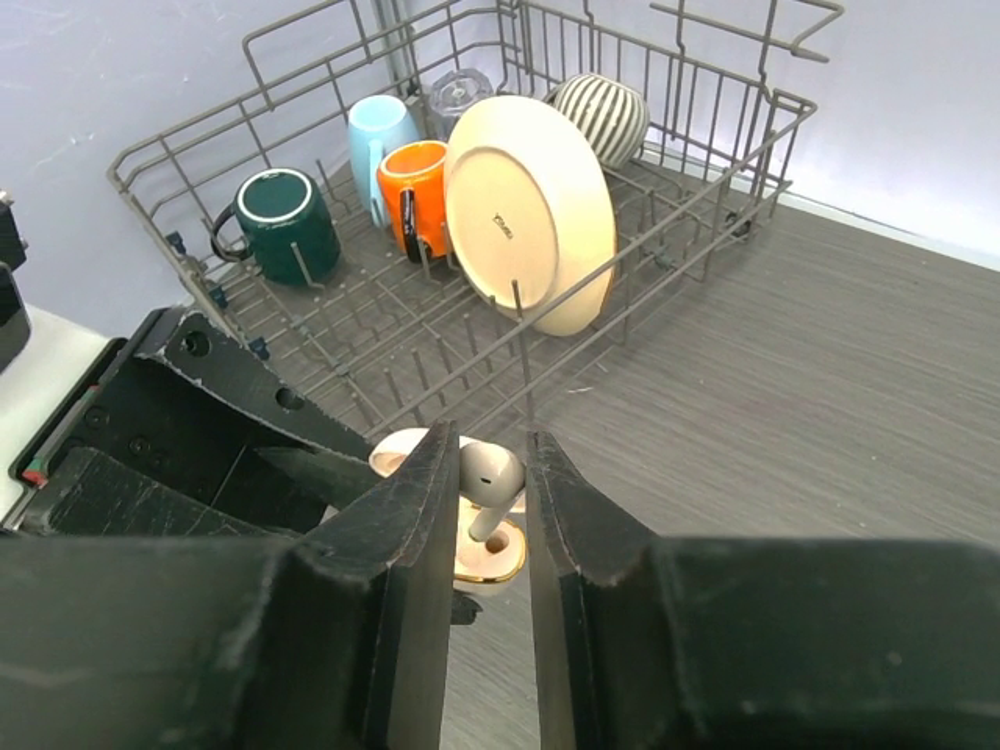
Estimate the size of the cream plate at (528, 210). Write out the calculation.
True size ≈ 16.4 cm
Opposite edges: (475, 104), (567, 287)
Size in pixels = √((567 − 475)² + (287 − 104)²) = 205 px
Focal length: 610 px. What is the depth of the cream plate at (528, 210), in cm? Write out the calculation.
Distance = focal length × true size / size in pixels = 610 × 16.4 / 205 = 48.8 cm
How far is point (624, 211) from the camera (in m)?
0.677
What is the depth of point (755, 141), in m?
0.648
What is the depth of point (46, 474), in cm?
15.5
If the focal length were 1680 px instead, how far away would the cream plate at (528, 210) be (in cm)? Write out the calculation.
Distance = focal length × true size / size in pixels = 1680 × 16.4 / 205 = 134.4 cm
